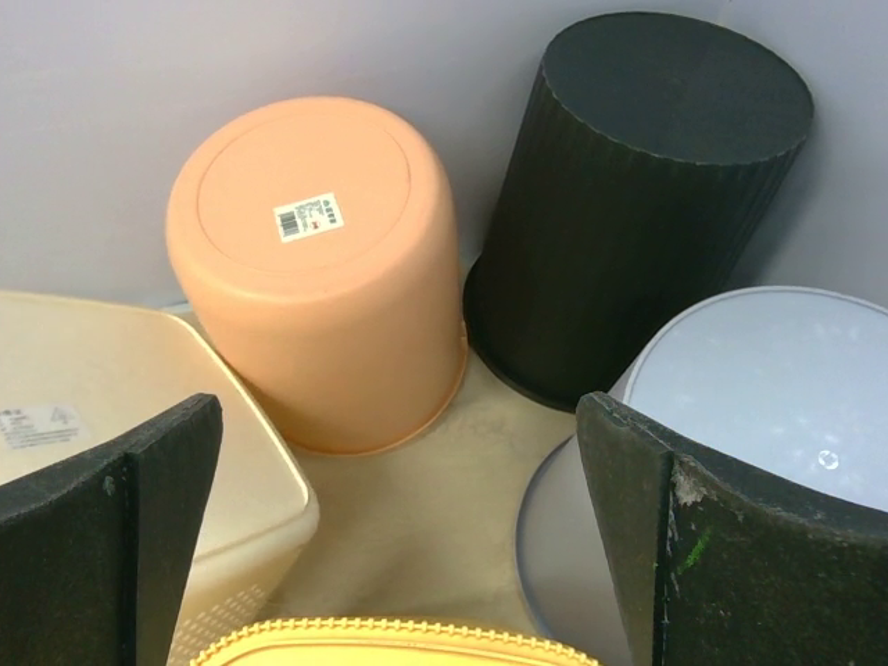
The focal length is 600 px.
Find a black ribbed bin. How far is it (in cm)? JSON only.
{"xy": [668, 118], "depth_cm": 38.2}
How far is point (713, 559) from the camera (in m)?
0.086
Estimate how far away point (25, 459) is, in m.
0.291
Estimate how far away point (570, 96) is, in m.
0.393
